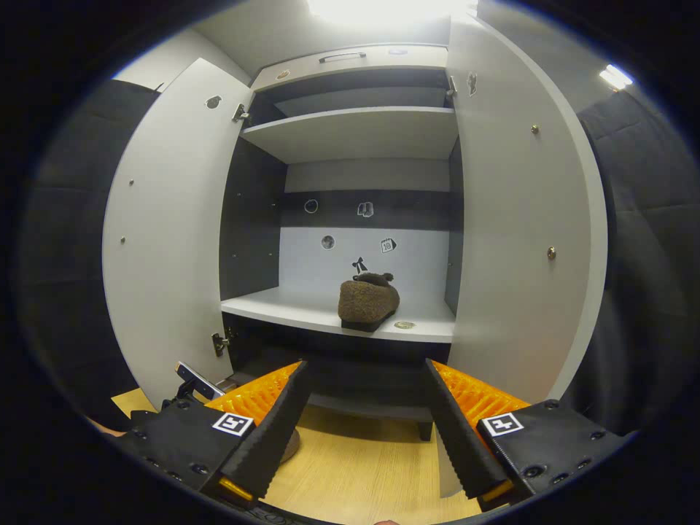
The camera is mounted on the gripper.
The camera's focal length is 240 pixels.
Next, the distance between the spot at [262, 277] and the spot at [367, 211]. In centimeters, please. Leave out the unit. 38.0
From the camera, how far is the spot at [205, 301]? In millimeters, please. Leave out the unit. 400
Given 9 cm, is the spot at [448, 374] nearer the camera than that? No.
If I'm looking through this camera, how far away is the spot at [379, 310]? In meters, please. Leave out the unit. 0.378
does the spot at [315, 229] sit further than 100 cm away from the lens No.
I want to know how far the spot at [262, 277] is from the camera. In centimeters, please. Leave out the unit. 64.6
